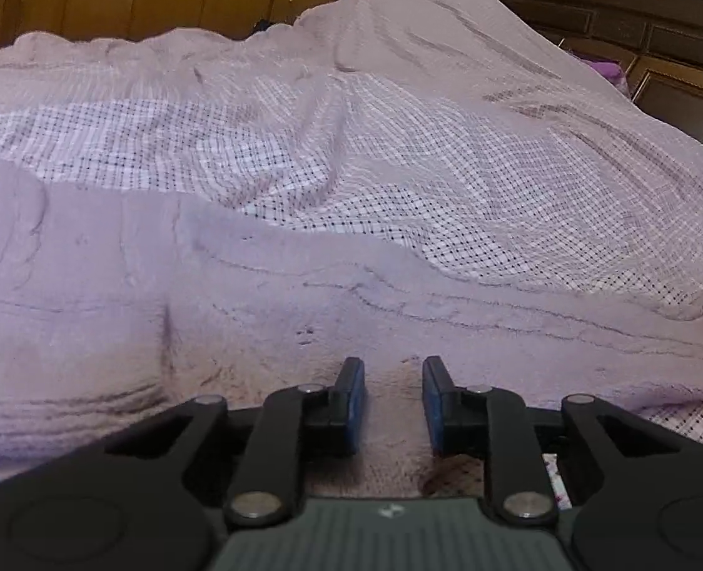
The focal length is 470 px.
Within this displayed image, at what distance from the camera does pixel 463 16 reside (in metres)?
1.119

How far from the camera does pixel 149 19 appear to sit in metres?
2.449

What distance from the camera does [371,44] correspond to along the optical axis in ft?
3.733

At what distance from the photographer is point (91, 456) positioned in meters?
0.074

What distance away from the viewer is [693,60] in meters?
0.940

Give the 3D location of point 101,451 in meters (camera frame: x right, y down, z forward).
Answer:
(-0.049, 0.032, 0.077)

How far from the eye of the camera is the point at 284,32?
1366 millimetres

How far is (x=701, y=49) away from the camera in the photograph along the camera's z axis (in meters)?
0.904

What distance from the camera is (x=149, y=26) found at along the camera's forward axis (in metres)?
2.481

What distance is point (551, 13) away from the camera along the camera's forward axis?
1406 millimetres
